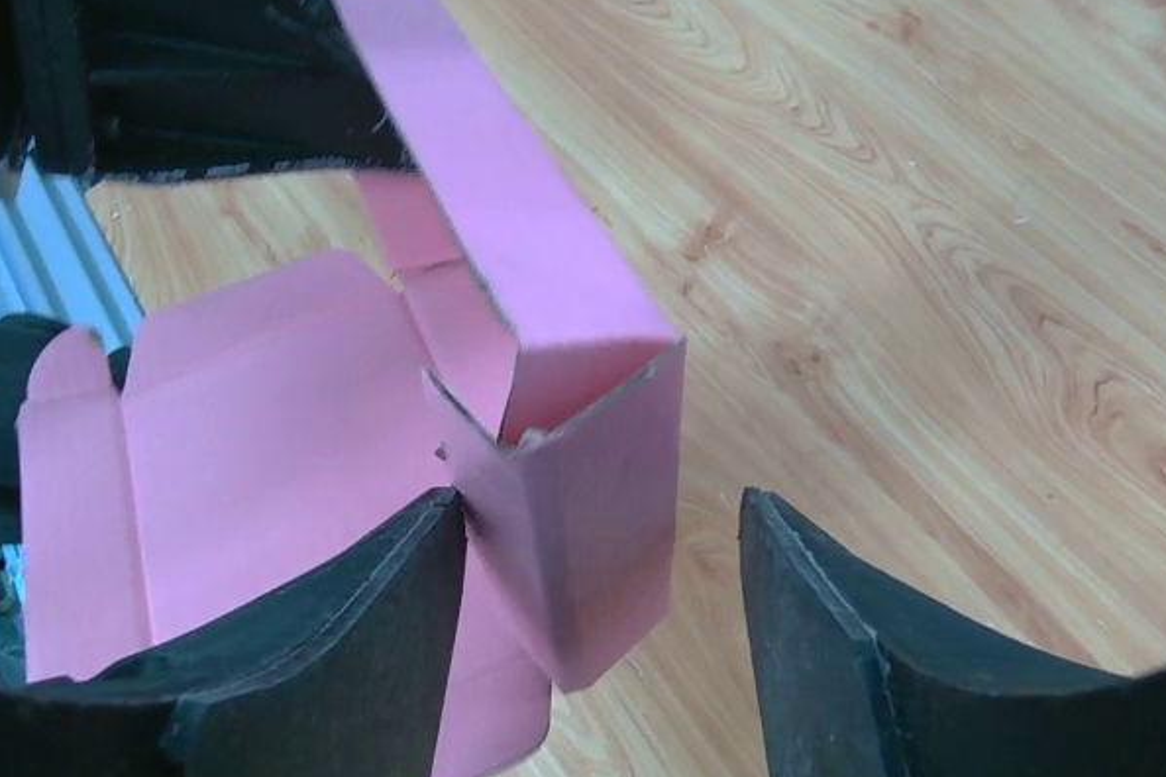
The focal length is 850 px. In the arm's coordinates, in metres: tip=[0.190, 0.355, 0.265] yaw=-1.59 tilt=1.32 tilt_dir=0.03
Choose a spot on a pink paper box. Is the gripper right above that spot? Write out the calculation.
Pink paper box: pixel (330, 393)
Spot straight below the gripper: (568, 514)
Gap right in the image ≈ -0.073 m
Gap up in the image ≈ 0.049 m
Image right, in the arm's axes = (cos(yaw), sin(yaw)) = (cos(-1.59), sin(-1.59)) = (-0.019, -1.000)
Image up, in the arm's axes = (-sin(yaw), cos(yaw)) = (1.000, -0.019)
Move = gap right * image right + gap up * image up = -0.073 * (-0.019, -1.000) + 0.049 * (1.000, -0.019) = (0.050, 0.072) m
Target = tip + move = (0.190, 0.355) + (0.050, 0.072) = (0.240, 0.427) m
Length of the move = sqrt(0.050^2 + 0.072^2) = 0.088 m
Lined up (within 0.02 m)? 0.088 >= 0.02, so no
